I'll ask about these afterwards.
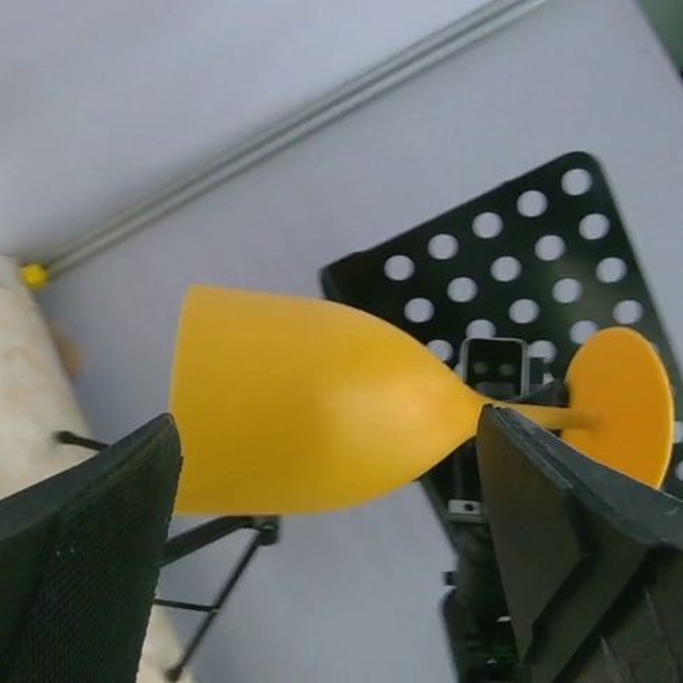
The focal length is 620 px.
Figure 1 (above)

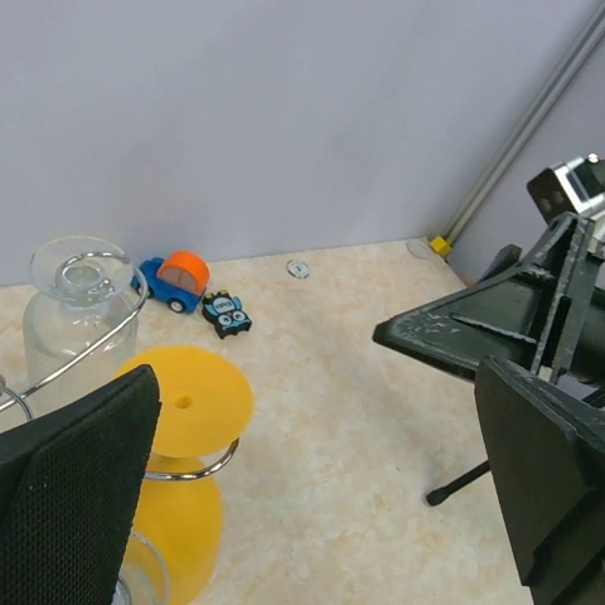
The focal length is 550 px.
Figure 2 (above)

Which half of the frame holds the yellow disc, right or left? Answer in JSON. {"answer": "left"}
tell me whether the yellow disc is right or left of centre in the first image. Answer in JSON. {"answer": "right"}
